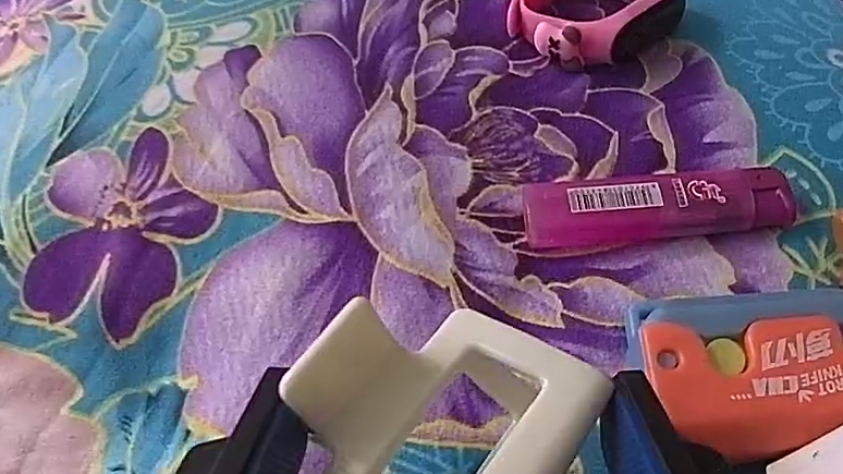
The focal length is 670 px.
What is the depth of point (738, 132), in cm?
20.7
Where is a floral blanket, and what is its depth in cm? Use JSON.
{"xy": [21, 225], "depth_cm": 18.8}
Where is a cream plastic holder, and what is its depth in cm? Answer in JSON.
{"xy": [446, 446], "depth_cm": 14.9}
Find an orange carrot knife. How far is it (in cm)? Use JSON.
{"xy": [761, 381], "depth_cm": 13.5}
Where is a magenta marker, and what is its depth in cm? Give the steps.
Pixel: (658, 207)
Opposite edges: (657, 174), (662, 240)
Apparent span = √((662 - 657)² + (240 - 174)²) = 66 px
Actual span ≈ 1.9 cm
Depth = focal length × actual span / apparent span = 670 × 1.9 / 66 = 19.3 cm
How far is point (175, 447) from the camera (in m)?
0.147
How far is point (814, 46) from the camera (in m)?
0.229
